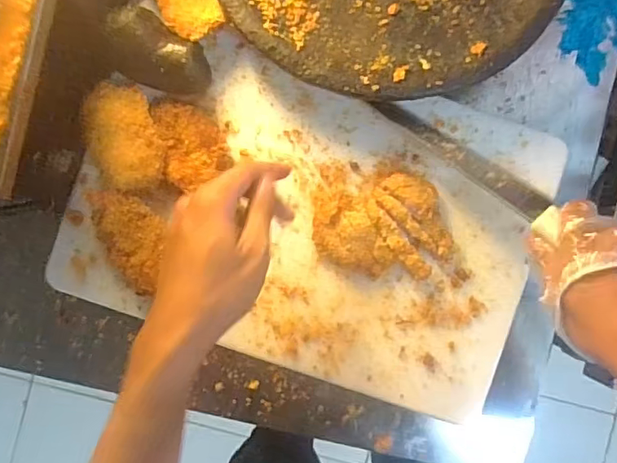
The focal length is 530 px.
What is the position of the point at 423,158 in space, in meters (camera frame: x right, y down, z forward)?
(0.113, -0.072, 0.518)

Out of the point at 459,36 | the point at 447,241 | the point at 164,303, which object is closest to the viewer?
the point at 164,303

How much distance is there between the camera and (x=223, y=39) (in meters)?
0.515

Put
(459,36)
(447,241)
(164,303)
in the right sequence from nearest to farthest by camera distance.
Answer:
1. (164,303)
2. (459,36)
3. (447,241)

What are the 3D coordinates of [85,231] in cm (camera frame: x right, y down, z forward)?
(-21.7, 0.0, 51.2)

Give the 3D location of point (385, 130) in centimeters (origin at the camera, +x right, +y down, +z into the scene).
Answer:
(7.6, -9.9, 51.5)

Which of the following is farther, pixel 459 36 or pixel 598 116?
pixel 598 116

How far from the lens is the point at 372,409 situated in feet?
1.738

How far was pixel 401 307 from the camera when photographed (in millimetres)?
519

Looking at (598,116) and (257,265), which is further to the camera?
(598,116)

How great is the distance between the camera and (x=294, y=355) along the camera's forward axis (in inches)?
20.48

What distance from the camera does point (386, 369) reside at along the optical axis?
520 mm

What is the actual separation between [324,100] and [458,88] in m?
0.130

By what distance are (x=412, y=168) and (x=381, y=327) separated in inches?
6.31

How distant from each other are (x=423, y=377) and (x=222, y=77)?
0.356 metres

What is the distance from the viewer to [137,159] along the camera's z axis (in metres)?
0.481

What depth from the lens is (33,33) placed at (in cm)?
39.5

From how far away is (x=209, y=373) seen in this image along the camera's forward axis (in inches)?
20.75

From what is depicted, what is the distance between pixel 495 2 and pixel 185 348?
0.389 m

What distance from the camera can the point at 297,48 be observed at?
458 millimetres

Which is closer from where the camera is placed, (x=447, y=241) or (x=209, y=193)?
(x=209, y=193)

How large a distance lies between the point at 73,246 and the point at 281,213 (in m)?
0.236

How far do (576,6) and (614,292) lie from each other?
31.1cm
